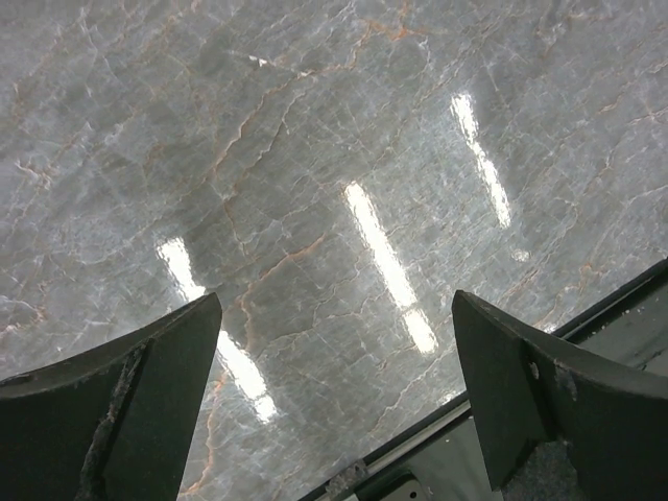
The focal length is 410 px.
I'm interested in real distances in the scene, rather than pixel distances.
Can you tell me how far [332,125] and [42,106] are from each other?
191 millimetres

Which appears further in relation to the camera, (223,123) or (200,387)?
(223,123)

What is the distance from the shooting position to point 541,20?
348mm

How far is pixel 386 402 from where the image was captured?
0.345 metres

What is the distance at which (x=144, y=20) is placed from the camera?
269 millimetres

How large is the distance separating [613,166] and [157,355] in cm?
42.9

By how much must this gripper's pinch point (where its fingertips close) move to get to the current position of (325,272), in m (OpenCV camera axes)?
(-0.010, -0.002, 0.170)

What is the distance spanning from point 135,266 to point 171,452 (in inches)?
8.08

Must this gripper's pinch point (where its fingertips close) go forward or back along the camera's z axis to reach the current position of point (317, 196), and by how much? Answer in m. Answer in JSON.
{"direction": "forward", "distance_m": 0.162}

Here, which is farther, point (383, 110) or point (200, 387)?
point (383, 110)

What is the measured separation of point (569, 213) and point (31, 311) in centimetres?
43.6

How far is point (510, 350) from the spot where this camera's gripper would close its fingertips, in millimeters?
66

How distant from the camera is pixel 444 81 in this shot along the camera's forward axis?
1.081 ft

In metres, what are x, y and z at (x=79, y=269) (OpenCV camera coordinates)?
(-0.175, 0.012, 0.274)

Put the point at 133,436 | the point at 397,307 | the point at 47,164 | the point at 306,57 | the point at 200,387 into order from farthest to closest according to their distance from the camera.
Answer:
the point at 397,307 > the point at 306,57 > the point at 47,164 > the point at 200,387 > the point at 133,436

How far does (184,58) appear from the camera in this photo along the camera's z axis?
0.277m

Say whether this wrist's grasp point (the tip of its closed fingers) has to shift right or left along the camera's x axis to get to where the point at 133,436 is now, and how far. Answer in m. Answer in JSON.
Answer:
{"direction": "left", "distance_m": 0.043}

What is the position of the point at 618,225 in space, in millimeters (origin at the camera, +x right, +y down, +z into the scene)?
(270, -25, 392)

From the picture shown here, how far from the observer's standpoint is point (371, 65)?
1.025 feet

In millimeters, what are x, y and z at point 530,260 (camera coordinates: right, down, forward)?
(173, 8, 369)

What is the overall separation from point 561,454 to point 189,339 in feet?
0.317

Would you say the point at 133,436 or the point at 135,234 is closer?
the point at 133,436

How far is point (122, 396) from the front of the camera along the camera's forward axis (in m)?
0.084

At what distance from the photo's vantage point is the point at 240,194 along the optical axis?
0.973 feet

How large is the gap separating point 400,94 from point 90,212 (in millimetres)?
241

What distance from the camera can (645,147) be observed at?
0.392 metres

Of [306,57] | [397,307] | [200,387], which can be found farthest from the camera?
[397,307]
